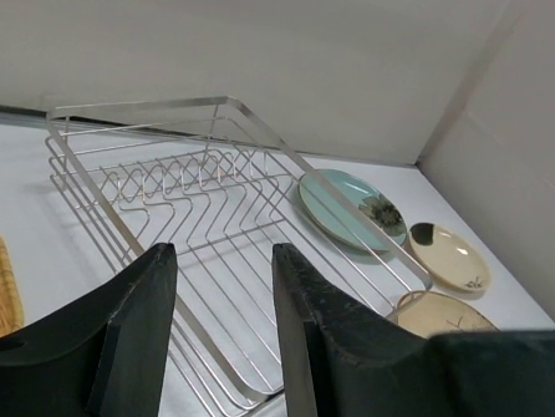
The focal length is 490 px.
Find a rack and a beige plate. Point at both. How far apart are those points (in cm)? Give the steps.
Rack: pixel (197, 177), depth: about 74.3 cm
Beige plate: pixel (443, 252), depth: about 82.4 cm
Difference in the image plane: about 42.9 cm
Depth difference = 82.4 - 74.3 = 8.1 cm
Distance = sqrt(difference in the image plane^2 + depth difference^2) = sqrt(42.9^2 + 8.1^2) = 43.7 cm
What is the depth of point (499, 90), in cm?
95.3
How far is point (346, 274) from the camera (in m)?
0.693
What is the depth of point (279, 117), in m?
0.894
